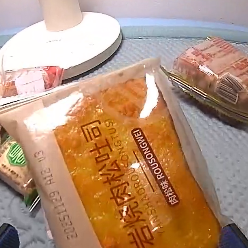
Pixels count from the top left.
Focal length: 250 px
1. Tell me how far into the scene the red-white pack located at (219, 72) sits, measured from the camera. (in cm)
Roughly 17.0 centimetres from the viewpoint.
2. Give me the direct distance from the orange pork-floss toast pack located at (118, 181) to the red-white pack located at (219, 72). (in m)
Just about 0.113 metres.
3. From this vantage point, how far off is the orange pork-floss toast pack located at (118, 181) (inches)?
Estimated at 4.3 inches.
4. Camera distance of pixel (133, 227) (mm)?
I'd estimate 103 millimetres.
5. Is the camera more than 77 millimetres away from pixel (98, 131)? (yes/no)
yes
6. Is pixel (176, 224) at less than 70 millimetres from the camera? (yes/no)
no
